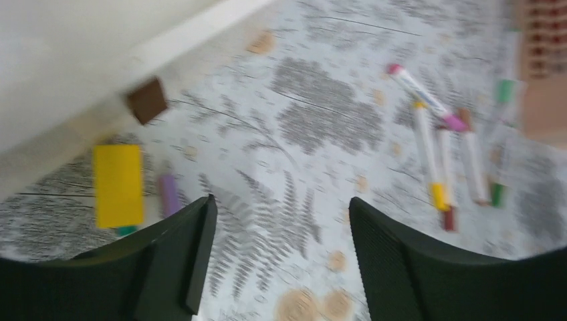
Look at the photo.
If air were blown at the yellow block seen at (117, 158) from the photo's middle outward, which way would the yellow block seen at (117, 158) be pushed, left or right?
left
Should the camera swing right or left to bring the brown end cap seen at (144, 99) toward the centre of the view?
left
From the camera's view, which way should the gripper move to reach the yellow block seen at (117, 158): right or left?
left
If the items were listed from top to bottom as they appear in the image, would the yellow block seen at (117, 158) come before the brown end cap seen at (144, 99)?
no
